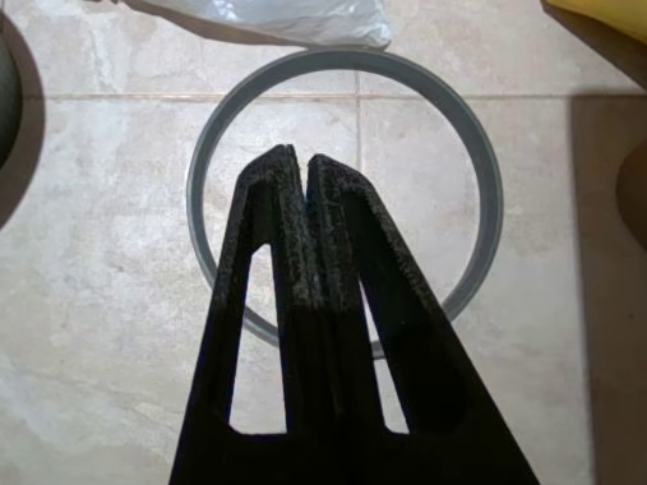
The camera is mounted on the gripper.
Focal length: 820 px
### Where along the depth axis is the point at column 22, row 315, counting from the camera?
63.9 cm

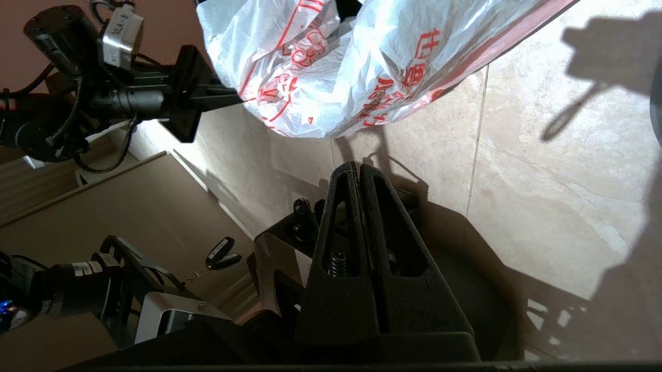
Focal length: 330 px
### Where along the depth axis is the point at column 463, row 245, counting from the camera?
60.8 cm

